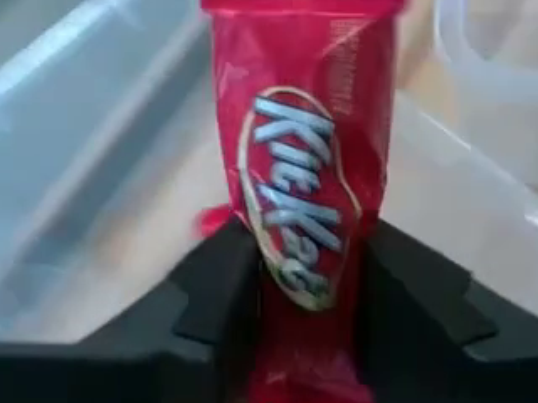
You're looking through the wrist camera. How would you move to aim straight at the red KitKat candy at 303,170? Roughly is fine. left by 0.00 m / up by 0.02 m
